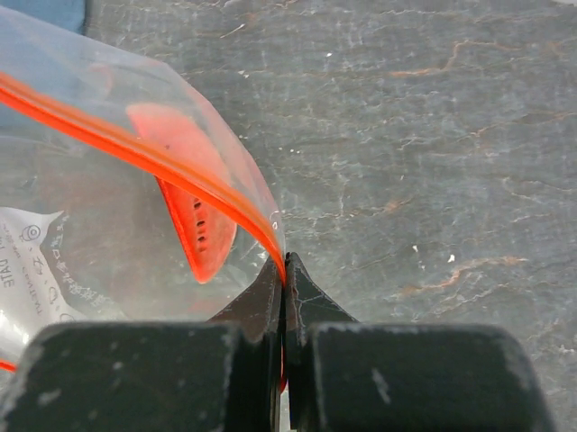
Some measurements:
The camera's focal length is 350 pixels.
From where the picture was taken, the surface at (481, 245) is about 0.427 m away.
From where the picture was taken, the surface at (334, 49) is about 0.432 m away.
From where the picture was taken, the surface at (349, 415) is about 0.029 m away.
